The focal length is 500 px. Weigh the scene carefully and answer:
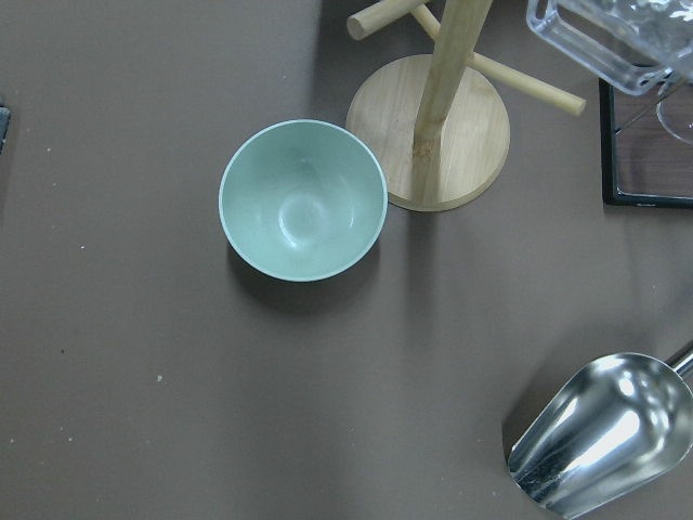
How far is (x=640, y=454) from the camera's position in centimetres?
39.0

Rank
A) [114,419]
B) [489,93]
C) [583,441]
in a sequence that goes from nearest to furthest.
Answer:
[583,441]
[114,419]
[489,93]

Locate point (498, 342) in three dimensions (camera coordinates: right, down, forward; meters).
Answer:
(0.130, 0.073, 0.433)

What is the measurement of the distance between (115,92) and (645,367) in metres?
0.53

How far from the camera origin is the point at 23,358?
0.44 metres

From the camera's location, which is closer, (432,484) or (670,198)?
(432,484)

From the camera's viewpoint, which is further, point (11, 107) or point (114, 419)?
point (11, 107)

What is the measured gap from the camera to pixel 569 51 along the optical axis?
0.24 metres

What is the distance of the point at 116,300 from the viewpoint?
1.458 feet

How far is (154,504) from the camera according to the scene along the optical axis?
0.41 meters

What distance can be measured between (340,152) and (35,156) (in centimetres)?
29.3

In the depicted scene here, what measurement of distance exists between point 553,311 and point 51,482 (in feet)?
1.48

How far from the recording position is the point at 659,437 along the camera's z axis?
15.32 inches

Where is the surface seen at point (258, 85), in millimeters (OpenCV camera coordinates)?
(-86, -167, 482)

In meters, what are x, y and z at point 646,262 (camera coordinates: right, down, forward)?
(0.266, 0.004, 0.444)

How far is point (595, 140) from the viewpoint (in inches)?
18.39

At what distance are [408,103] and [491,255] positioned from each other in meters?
0.16

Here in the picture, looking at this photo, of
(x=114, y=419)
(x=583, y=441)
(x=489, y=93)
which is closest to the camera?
(x=583, y=441)

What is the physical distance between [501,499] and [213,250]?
0.32 m

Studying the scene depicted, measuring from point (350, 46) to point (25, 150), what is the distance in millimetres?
325

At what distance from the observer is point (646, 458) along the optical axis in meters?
0.39

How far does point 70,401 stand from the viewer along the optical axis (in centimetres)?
42.8

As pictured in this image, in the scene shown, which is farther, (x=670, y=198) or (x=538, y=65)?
(x=538, y=65)
